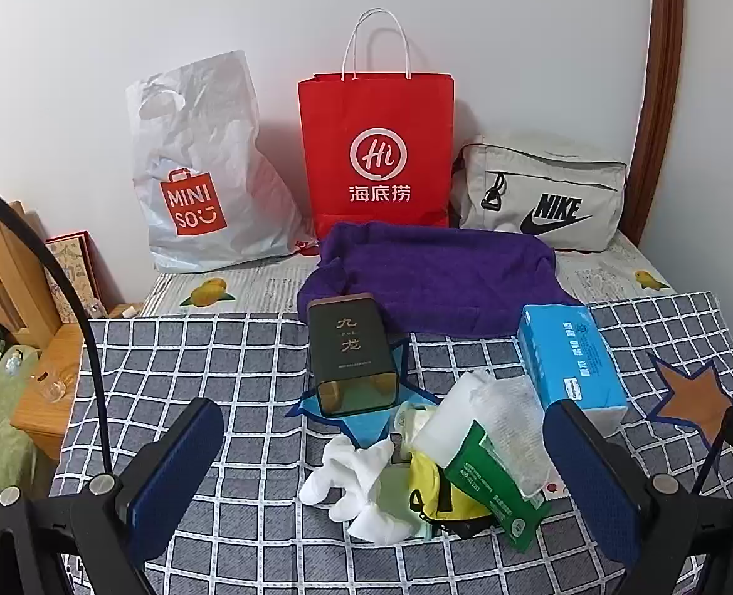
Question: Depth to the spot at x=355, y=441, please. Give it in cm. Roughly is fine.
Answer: around 36 centimetres

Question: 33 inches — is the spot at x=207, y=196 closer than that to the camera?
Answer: yes

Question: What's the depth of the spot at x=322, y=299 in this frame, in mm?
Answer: around 436 millimetres

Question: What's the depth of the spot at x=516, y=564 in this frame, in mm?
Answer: around 250 millimetres

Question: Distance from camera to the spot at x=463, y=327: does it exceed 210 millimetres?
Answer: yes

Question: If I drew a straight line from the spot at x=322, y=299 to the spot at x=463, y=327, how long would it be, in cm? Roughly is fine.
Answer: around 17 centimetres

